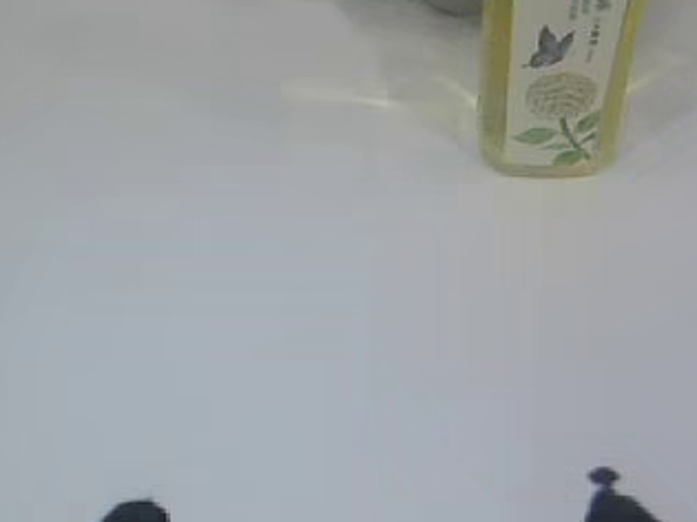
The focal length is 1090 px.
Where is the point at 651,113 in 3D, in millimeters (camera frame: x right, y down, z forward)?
(141, -68, 510)

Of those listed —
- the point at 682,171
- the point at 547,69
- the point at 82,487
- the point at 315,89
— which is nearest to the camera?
the point at 82,487

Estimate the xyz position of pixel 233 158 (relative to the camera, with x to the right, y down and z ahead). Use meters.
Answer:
(-0.053, -0.047, 0.504)

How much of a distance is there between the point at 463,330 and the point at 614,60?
123 millimetres

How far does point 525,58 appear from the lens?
17.19 inches

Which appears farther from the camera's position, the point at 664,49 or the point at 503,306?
the point at 664,49

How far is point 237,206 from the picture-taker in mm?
484

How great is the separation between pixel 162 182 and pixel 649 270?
0.713ft

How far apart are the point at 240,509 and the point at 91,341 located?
100 millimetres

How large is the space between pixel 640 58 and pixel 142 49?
0.248 m

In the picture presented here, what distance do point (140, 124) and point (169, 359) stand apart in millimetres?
139

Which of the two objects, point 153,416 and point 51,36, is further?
point 51,36

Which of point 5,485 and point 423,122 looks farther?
point 423,122

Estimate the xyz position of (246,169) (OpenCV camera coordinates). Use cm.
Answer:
(-4.7, -4.2, 49.8)

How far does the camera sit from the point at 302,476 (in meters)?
0.395

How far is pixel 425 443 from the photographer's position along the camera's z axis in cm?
40.1

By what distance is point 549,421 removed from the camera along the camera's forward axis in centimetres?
40.4

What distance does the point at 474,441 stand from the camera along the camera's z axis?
400 millimetres

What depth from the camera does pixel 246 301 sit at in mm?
449

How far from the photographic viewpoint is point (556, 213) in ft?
1.551

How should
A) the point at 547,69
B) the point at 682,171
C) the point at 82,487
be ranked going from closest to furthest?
the point at 82,487, the point at 547,69, the point at 682,171

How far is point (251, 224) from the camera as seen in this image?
0.476m

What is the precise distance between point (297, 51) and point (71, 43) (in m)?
0.117
